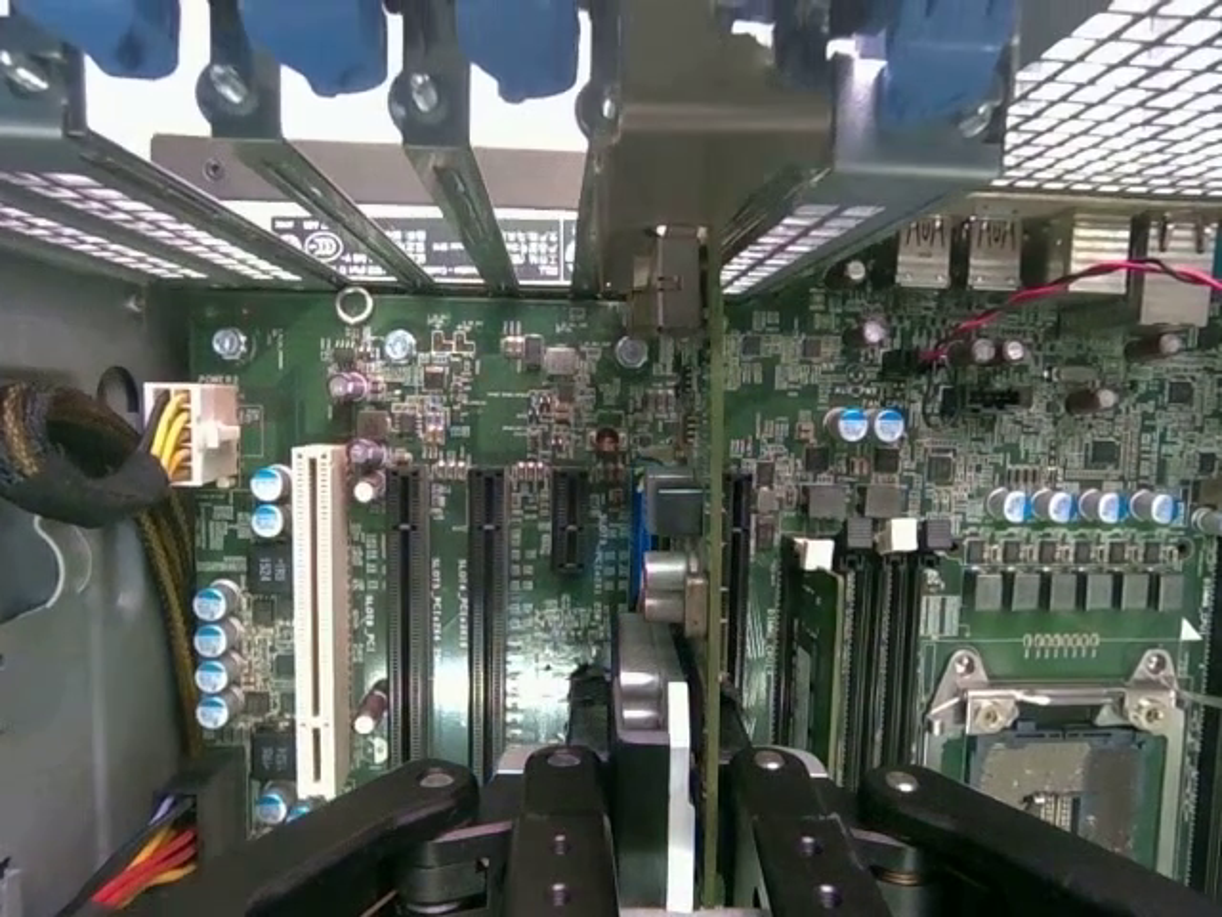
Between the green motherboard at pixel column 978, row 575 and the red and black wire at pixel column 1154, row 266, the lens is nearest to the red and black wire.
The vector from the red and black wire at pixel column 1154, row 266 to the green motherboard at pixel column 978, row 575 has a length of 8.7 centimeters.
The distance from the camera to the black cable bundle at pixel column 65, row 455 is 13.3 centimeters.
